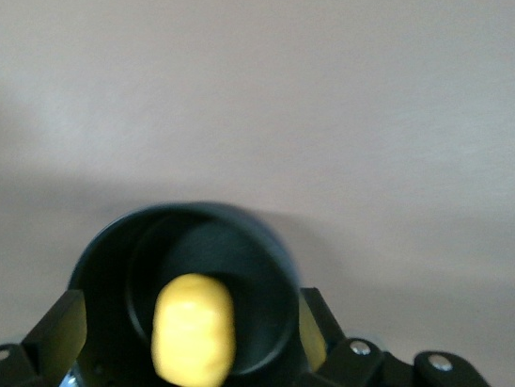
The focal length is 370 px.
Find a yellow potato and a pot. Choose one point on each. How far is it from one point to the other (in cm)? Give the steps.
Yellow potato: at (193, 331), depth ≈ 26.4 cm
Pot: at (102, 313), depth ≈ 28.7 cm
Gap across the image ≈ 7.3 cm
Depth gap = 28.7 - 26.4 = 2.3 cm
Distance = √(gap across the image² + depth gap²) = √(7.3² + 2.3²) = 7.7 cm
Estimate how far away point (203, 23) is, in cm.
32.3
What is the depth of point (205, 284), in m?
0.28
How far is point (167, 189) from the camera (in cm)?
32.7
